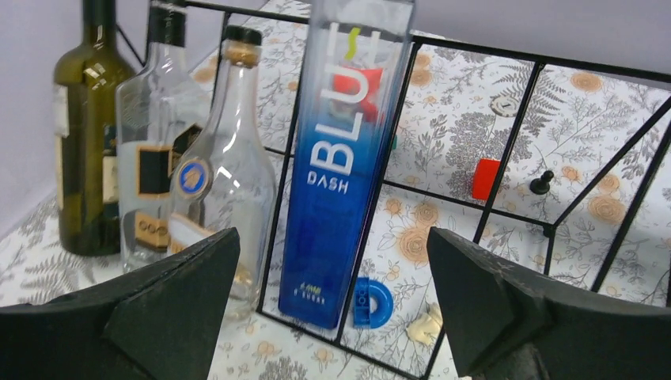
Q: Fingertips to the wine bottle at (222,185), what's the distance?
(A) 14.2 cm
(B) 31.7 cm
(C) 21.2 cm
A: A
Q: How long is a straight line from the fingertips to the blue bottle at (355,63)?
(A) 8.0 cm
(B) 3.9 cm
(C) 5.6 cm
(D) 11.5 cm
A: D
